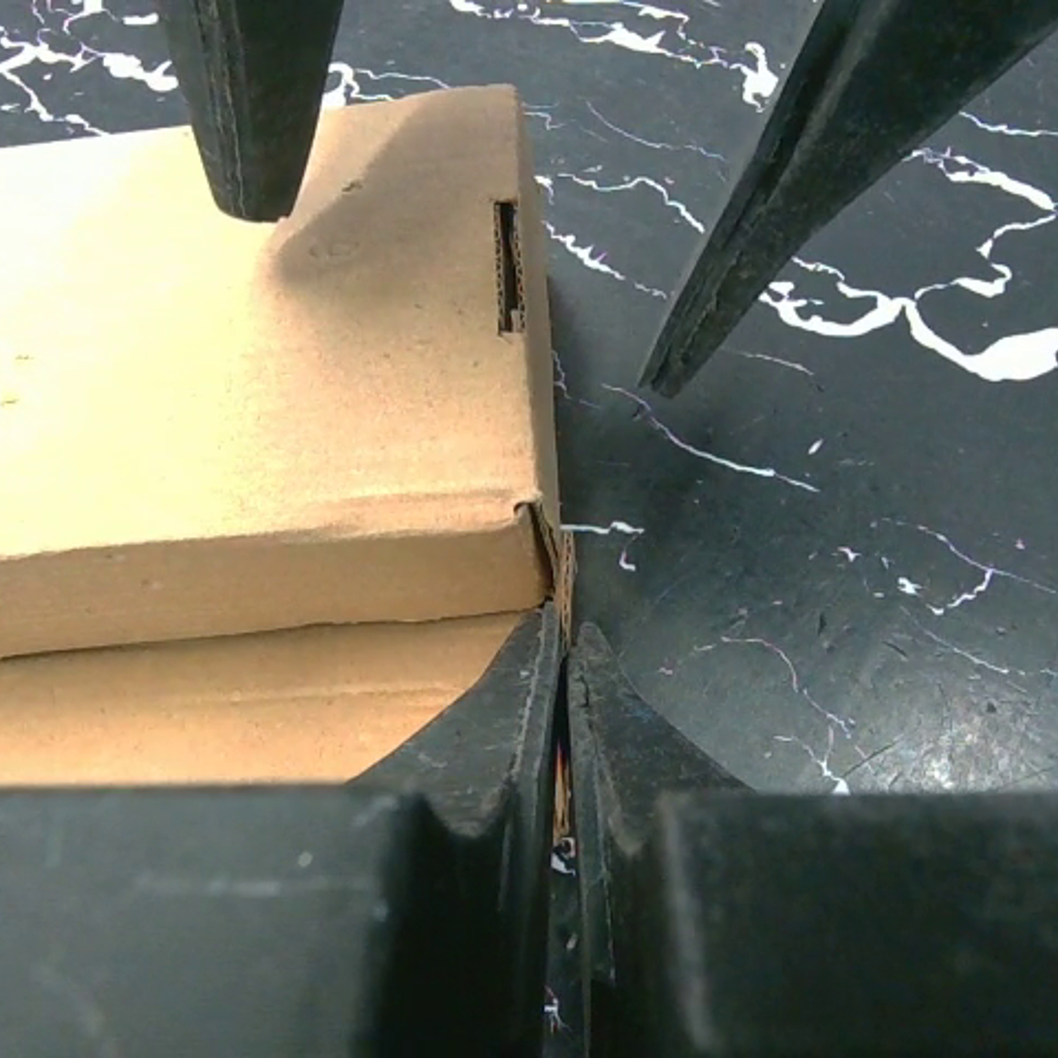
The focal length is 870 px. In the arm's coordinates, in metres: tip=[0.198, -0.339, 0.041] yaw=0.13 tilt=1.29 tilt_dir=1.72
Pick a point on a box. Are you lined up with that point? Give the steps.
Box: pixel (223, 494)
Going straight down, the gripper lands at: (570, 684)
Error right in the picture ≈ -0.051 m
Error up in the picture ≈ 0.016 m
Picture right, in the arm's axes = (cos(yaw), sin(yaw)) = (cos(0.13), sin(0.13)) = (0.992, 0.130)
Picture up, in the arm's axes = (-sin(yaw), cos(yaw)) = (-0.130, 0.992)
Move = error right × picture right + error up × picture up = -0.051 × (0.992, 0.130) + 0.016 × (-0.130, 0.992) = (-0.053, 0.009) m
New position = tip + move = (0.198, -0.339) + (-0.053, 0.009) = (0.145, -0.330) m
Length of the move = √((-0.053)² + 0.009²) = 0.054 m
Lined up (within 0.02 m)? 0.054 ≥ 0.02, so no
